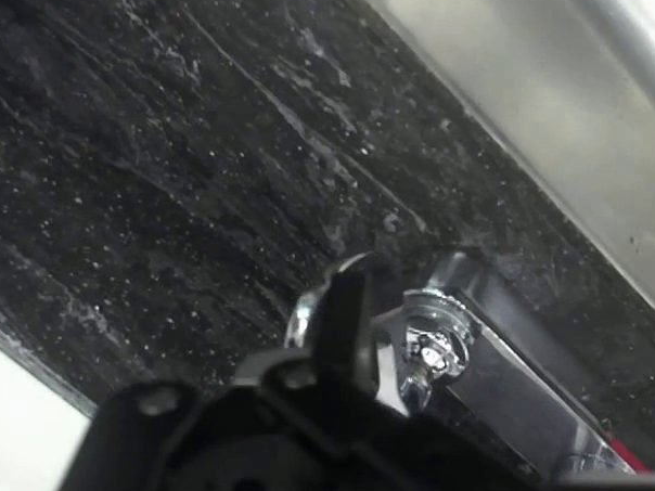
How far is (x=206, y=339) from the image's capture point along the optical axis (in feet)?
1.07

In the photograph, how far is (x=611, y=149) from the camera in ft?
1.02

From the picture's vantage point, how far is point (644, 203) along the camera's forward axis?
1.016 ft

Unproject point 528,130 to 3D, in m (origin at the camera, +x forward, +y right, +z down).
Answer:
(0.281, 0.073, -0.042)

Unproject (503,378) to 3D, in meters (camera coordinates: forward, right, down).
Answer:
(0.312, 0.070, 0.053)

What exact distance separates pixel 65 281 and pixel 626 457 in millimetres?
232

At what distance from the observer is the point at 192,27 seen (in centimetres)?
29.3

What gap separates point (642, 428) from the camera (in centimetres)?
32.3

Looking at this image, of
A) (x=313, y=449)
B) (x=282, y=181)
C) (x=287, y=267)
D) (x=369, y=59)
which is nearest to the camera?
(x=313, y=449)

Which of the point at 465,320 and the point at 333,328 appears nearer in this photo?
the point at 333,328

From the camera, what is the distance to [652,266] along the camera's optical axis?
0.972 ft

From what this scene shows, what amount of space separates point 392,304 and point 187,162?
4.30 inches

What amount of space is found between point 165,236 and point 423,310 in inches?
4.30

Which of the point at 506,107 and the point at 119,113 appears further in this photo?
the point at 119,113

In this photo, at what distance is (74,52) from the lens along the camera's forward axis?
1.090ft

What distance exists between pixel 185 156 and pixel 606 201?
0.17m

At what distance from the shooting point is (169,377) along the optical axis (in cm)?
31.4
